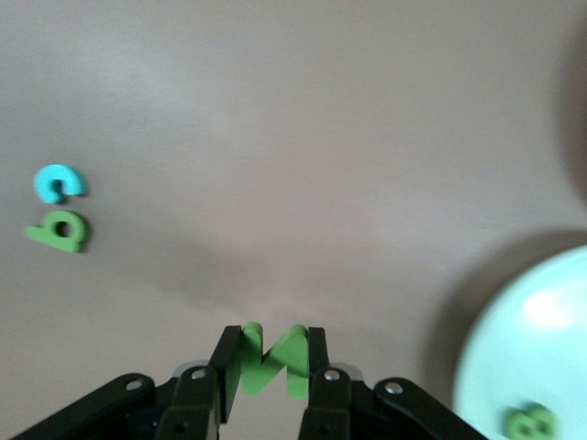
- The surface at (555, 44) and the green zigzag letter at (268, 356): which of them is farther from the lens? Tell me briefly.
- The surface at (555, 44).
- how far is the surface at (14, 385) from the green zigzag letter at (268, 356) in real life
Tell me briefly.
- approx 19.4 cm
- Depth reading at the surface at (320, 289)? Tell me briefly.
- Roughly 23.4 cm from the viewpoint.
